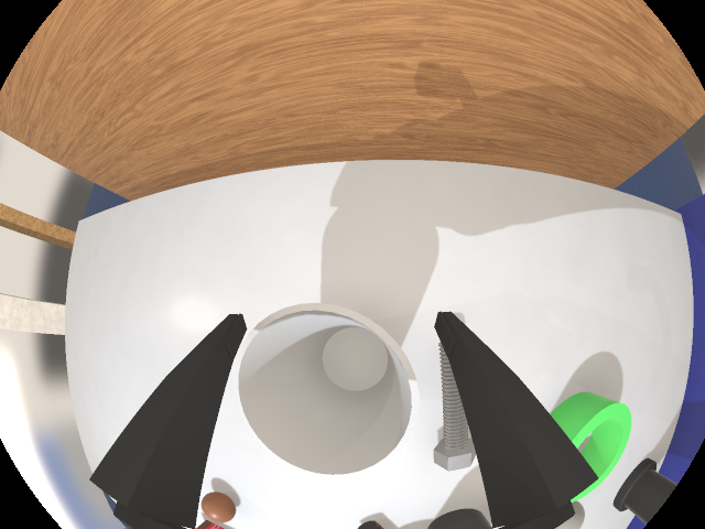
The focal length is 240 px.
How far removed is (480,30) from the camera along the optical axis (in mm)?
139

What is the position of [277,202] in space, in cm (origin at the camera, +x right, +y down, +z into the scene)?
(-7.4, -6.1, 22.8)

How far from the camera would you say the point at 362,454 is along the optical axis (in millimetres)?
92

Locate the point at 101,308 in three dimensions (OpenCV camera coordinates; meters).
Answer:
(-0.448, 0.078, 0.266)

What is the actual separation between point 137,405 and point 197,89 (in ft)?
1.512

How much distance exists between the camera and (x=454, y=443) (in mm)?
137

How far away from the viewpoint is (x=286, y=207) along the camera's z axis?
8.82 inches

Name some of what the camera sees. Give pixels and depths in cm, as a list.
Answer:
- ball [220, 504]: 14.8 cm
- bolt [454, 424]: 14.1 cm

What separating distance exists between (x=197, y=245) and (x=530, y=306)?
0.339 meters

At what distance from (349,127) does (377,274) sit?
256mm

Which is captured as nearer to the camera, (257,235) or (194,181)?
(257,235)

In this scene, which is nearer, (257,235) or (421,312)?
(421,312)

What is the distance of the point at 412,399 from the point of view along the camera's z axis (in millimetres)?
83

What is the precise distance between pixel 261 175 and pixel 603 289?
380 millimetres

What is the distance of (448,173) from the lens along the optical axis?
7.99 inches

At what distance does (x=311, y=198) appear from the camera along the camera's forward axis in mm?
221

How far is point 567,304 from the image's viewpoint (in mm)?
160

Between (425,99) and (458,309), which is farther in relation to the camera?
(425,99)
